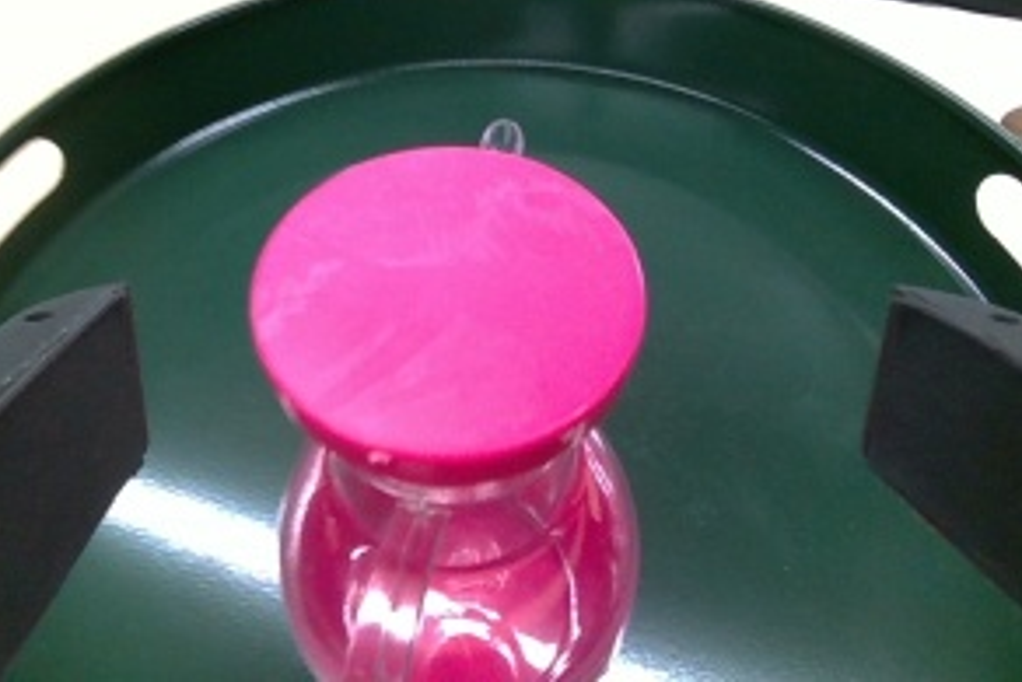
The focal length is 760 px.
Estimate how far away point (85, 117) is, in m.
0.252
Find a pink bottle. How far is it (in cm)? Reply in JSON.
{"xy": [446, 309], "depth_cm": 8.1}
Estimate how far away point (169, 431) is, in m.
0.207
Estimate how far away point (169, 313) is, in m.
0.234
